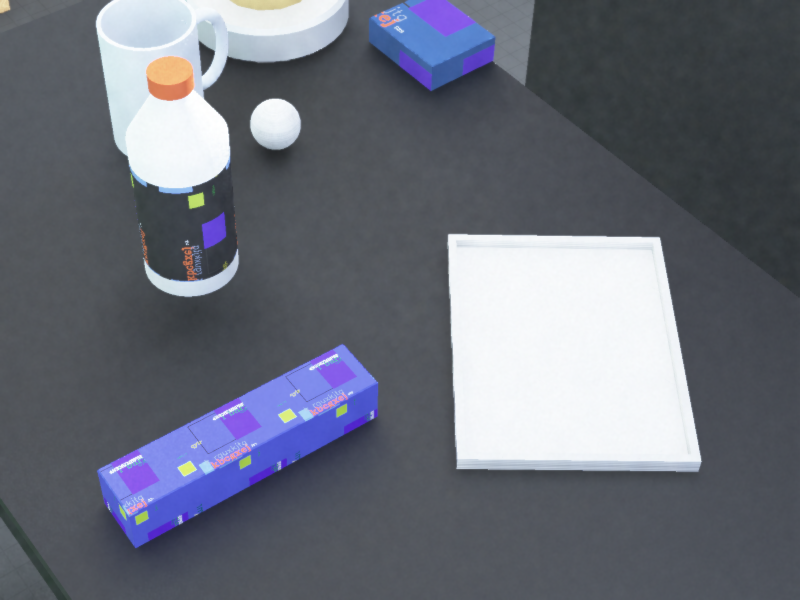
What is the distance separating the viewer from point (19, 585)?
190.8cm

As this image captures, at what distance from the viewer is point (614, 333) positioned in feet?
3.286

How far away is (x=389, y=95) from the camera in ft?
3.875

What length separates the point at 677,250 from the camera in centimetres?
106.5

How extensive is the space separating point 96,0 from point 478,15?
1640 millimetres

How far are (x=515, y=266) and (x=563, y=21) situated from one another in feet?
2.314

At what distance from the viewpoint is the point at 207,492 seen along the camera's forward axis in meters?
0.883

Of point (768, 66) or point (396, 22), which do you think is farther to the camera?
point (768, 66)

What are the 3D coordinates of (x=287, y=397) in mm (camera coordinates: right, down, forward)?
(-73, 63, 911)

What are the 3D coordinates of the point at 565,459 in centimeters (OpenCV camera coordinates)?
(10.7, 10.3, 91.6)

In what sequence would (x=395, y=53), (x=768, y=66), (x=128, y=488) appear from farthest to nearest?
1. (x=768, y=66)
2. (x=395, y=53)
3. (x=128, y=488)

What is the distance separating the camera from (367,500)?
0.903m

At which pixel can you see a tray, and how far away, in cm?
(566, 355), 98.7 cm

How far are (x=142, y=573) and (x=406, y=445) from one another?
0.190 m

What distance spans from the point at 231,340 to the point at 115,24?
0.277 meters

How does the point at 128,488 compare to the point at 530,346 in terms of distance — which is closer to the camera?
the point at 128,488

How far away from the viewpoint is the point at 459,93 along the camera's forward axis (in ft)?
3.889

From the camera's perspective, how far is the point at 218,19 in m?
1.109
